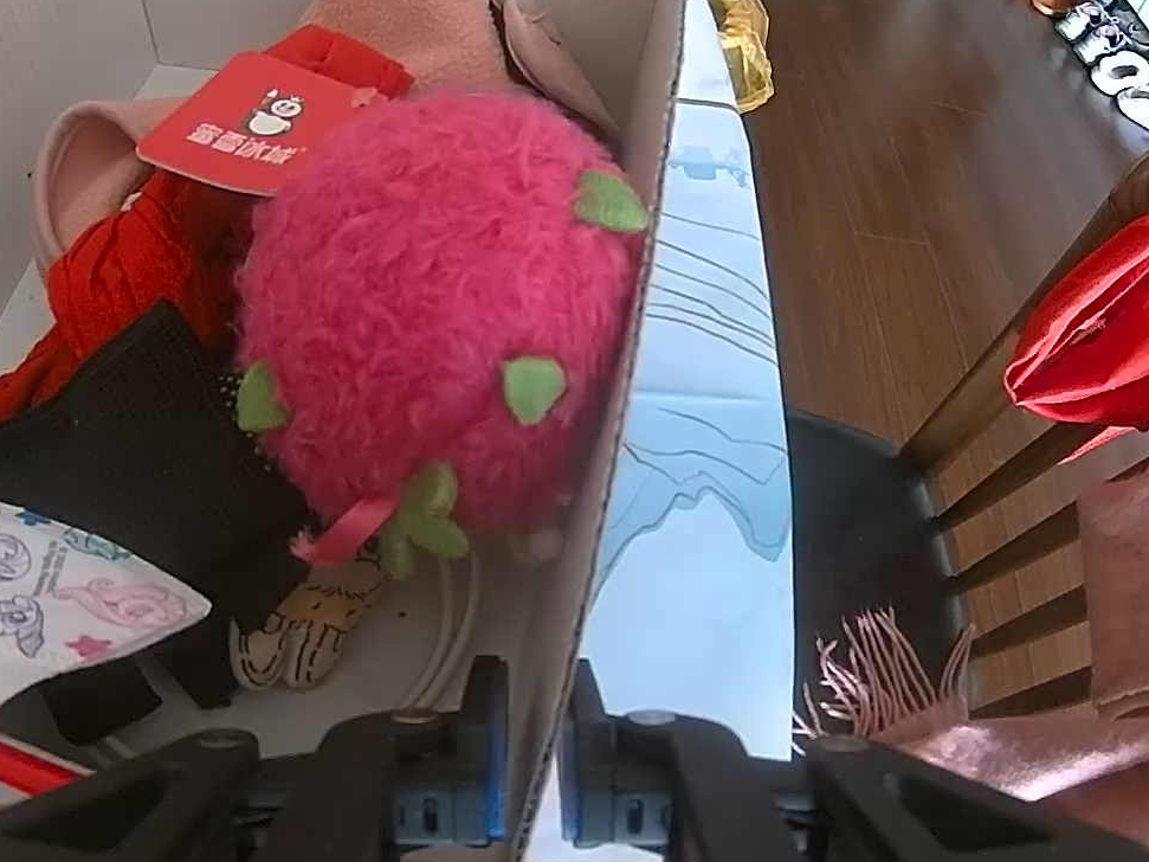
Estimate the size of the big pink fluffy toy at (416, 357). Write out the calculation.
Physical span ≈ 8.8 cm
Edges: (373, 532), (482, 96)
Apparent span = sqrt((482 - 373)^2 + (532 - 96)^2) = 449 px
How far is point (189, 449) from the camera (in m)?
0.186
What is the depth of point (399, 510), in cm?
16.5
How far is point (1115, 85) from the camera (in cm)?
163.8
